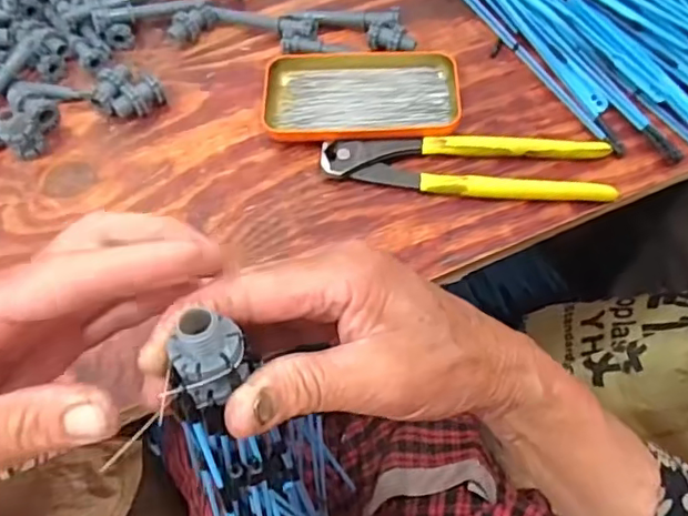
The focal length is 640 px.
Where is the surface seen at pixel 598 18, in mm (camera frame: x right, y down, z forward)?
(202, -190, 491)

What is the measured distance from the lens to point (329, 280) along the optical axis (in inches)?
9.56

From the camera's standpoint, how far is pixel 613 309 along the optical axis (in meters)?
0.847

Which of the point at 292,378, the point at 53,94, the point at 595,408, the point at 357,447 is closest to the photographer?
the point at 292,378

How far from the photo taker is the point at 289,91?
50.2cm

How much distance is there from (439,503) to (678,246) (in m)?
0.757

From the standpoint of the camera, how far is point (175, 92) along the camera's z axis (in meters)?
0.516

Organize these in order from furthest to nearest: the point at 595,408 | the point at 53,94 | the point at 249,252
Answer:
the point at 53,94 > the point at 249,252 > the point at 595,408

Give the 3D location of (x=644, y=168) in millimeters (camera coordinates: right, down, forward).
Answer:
(218, -65, 450)

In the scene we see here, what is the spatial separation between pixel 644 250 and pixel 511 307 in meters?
0.293

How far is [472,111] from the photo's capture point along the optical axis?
0.491m

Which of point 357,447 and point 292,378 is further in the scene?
point 357,447

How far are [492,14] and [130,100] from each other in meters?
0.298

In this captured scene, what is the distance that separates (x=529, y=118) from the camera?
0.483 meters

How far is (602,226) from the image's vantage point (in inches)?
40.98

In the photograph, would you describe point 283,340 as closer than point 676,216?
Yes

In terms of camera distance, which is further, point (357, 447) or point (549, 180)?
point (357, 447)

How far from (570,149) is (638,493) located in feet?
0.845

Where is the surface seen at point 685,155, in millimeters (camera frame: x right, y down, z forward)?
(247, -74, 448)

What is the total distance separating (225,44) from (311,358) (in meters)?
0.379

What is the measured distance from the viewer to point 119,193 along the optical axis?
1.549 feet

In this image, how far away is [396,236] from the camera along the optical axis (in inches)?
17.28

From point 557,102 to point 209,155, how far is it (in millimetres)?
268
